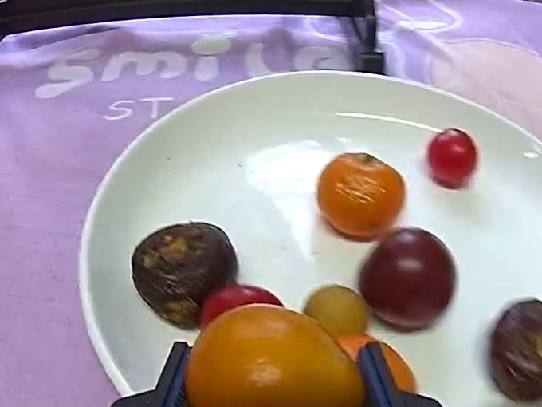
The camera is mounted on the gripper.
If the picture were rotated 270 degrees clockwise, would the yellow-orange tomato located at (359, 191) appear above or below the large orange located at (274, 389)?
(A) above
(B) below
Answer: A
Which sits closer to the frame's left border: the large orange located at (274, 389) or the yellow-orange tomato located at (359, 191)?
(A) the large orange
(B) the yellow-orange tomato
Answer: A
